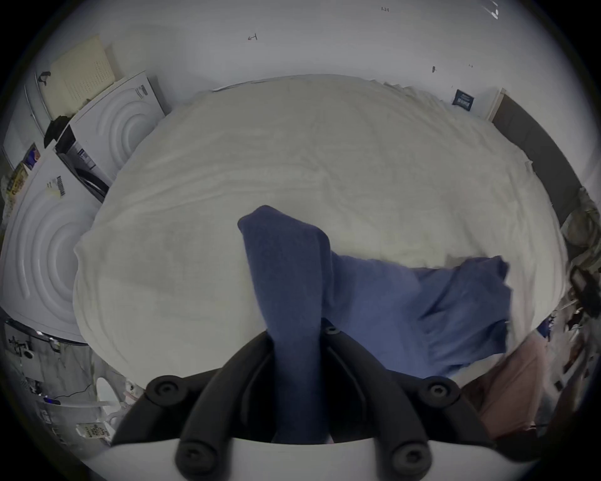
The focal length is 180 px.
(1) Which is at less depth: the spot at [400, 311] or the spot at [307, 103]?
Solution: spot at [400, 311]
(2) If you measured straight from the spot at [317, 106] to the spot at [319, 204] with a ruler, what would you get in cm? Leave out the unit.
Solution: 36.3
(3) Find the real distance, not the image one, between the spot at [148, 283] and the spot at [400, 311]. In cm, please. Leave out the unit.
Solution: 36.7
